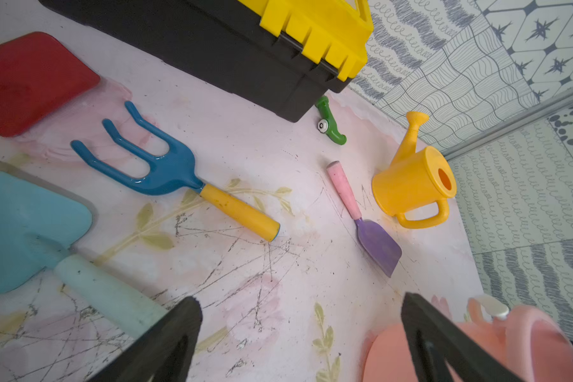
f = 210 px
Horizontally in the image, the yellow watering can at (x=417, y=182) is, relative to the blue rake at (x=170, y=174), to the right.
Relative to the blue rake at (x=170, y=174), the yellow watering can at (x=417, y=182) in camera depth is farther.
